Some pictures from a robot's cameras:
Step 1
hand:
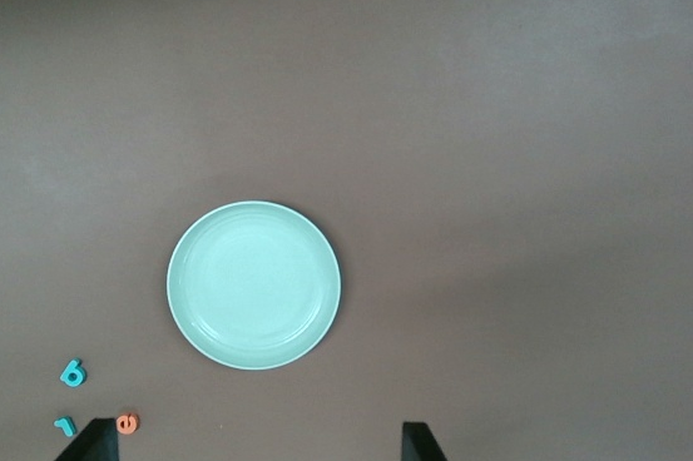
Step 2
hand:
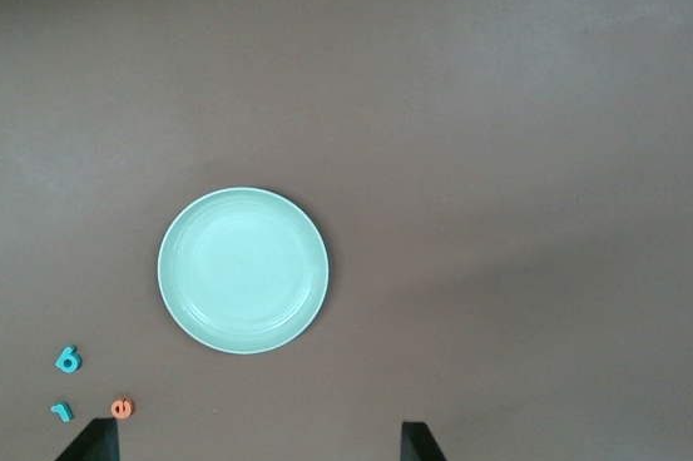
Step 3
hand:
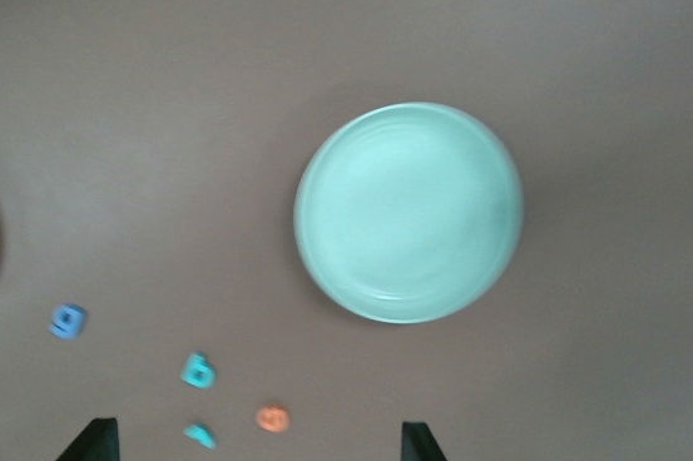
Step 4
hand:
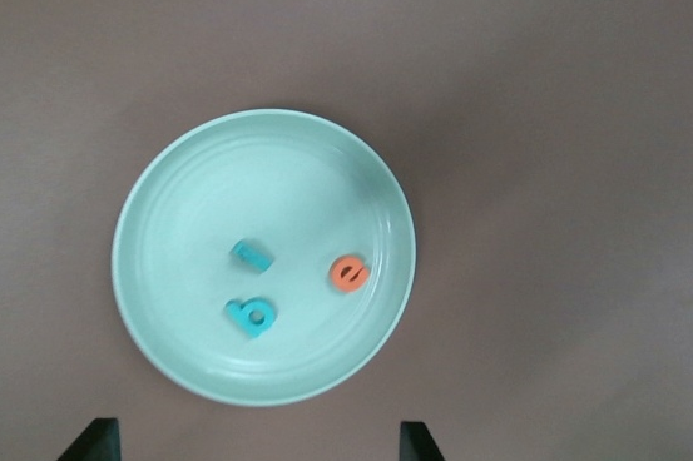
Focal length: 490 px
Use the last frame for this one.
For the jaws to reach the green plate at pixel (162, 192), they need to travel 72 mm to the left, 83 mm up and 153 mm forward.
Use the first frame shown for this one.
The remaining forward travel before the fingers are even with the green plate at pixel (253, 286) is 411 mm.
